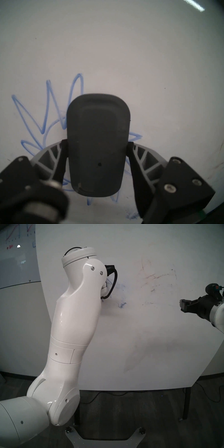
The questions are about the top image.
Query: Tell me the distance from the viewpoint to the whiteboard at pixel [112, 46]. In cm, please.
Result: 10.4
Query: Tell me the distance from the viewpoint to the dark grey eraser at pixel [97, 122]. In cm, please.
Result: 9.9
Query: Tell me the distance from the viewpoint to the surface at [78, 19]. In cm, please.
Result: 9.3
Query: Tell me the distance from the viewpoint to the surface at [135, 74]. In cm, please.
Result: 11.3
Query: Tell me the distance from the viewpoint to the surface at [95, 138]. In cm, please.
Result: 10.2
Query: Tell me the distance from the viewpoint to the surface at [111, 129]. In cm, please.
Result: 10.2
